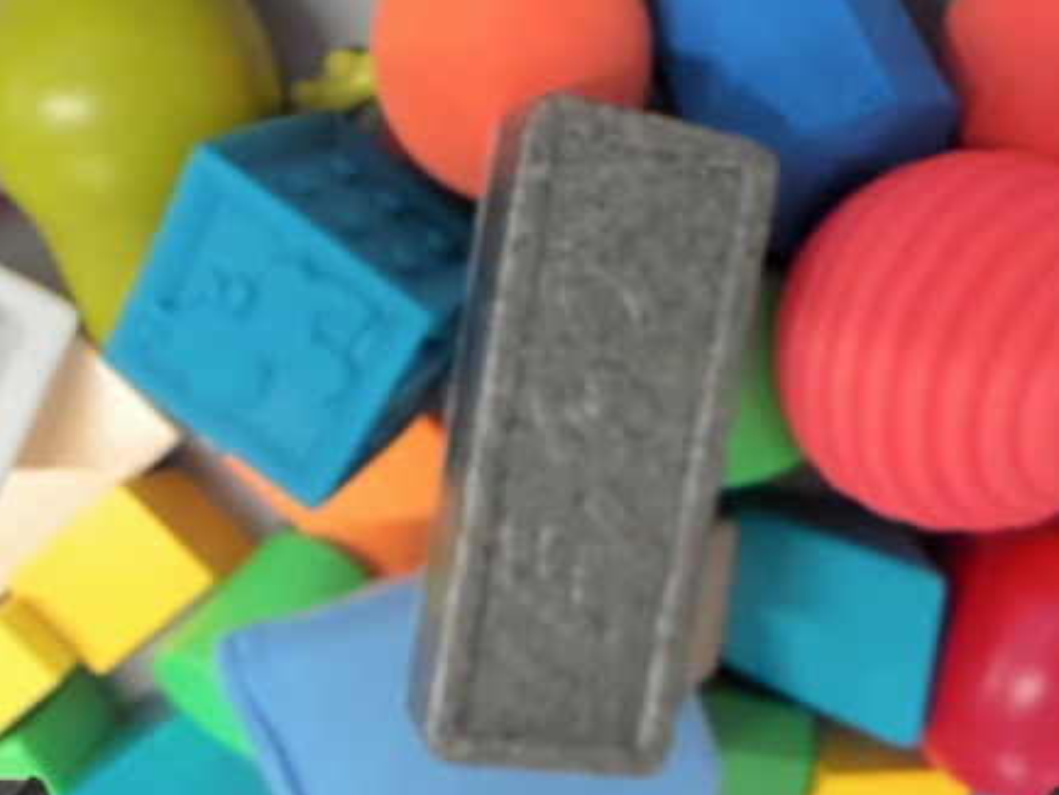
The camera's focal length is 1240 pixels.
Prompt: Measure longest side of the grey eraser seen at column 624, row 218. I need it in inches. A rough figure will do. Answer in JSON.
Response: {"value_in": 5}

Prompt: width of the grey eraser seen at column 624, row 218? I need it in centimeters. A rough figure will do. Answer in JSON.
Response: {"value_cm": 6}

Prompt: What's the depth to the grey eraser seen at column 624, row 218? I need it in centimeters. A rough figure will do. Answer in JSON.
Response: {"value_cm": 23}

